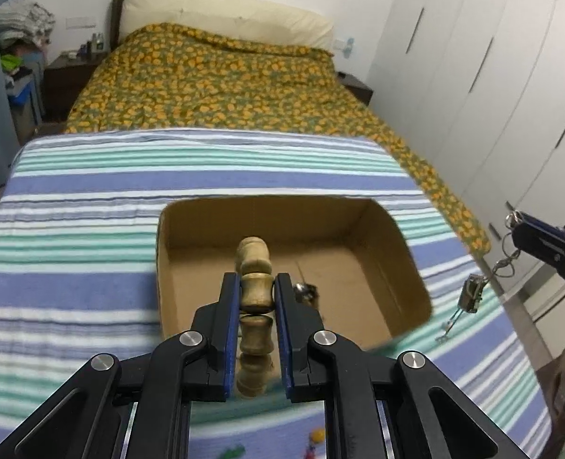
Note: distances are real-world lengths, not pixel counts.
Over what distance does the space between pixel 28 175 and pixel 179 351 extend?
0.512 metres

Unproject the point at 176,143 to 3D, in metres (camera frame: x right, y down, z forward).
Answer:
(-0.202, -0.164, 0.518)

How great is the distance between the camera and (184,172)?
0.470 meters

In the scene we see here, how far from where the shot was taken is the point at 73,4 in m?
1.200

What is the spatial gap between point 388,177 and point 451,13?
6.913 ft

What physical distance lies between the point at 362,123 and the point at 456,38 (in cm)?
121.5

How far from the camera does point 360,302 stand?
387mm

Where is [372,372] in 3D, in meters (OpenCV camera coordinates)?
(0.026, 0.041, 0.074)

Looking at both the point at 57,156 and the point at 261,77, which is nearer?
the point at 57,156

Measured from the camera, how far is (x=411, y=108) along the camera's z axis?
2178 mm

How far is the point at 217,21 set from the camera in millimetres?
1616

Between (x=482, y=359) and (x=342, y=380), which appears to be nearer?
(x=342, y=380)

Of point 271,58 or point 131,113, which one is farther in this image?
point 271,58

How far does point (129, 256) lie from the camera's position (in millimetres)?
335

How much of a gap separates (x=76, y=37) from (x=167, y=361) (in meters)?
2.470

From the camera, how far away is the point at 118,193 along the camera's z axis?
39.7 cm

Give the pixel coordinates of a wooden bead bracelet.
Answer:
(256, 272)

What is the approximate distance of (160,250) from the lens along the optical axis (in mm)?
278
